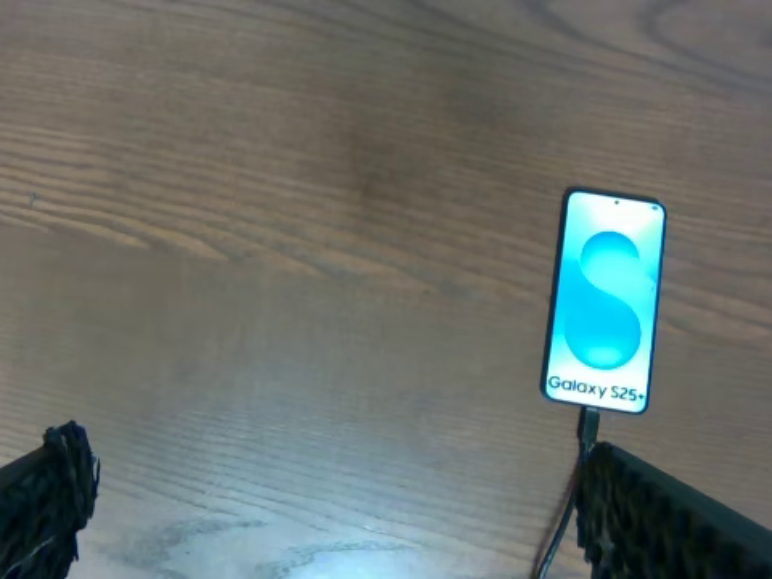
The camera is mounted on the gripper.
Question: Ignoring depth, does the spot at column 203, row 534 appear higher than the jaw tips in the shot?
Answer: No.

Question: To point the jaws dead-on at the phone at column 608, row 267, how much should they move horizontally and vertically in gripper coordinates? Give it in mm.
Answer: 200 millimetres to the right, 81 millimetres down.

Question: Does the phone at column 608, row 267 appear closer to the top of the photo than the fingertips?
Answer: Yes.

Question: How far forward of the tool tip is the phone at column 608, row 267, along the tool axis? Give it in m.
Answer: 0.279 metres.

